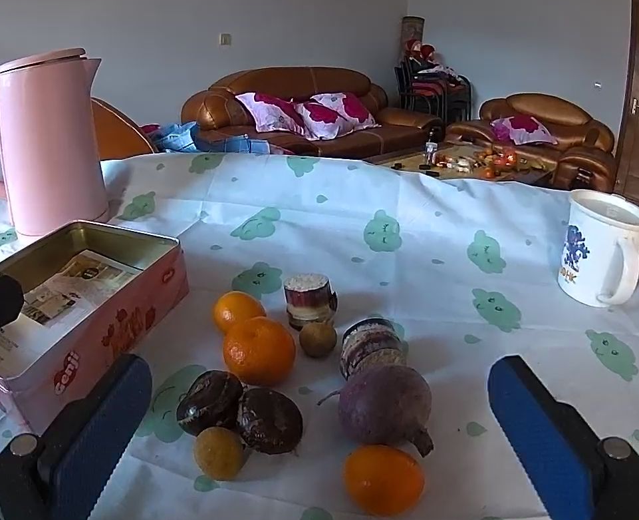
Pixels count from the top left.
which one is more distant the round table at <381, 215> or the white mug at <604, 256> round table
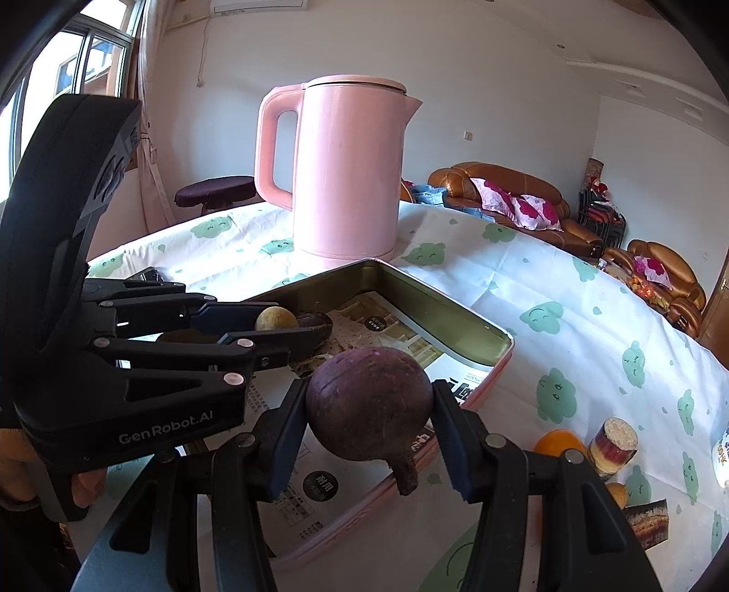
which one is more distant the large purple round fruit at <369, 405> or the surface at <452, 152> surface at <452, 152>
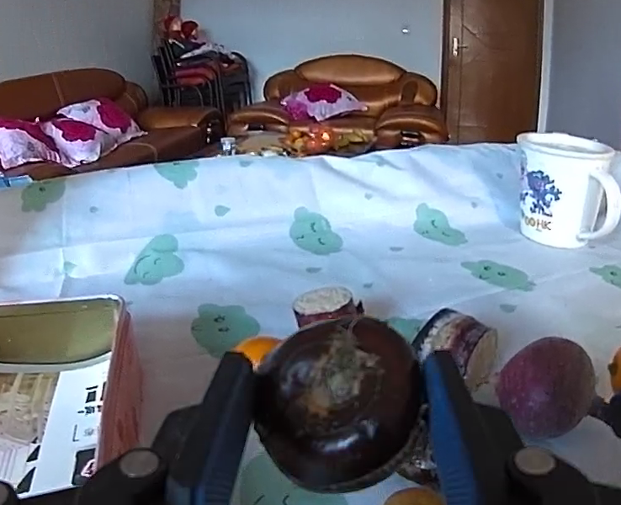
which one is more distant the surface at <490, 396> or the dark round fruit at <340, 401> surface at <490, 396>
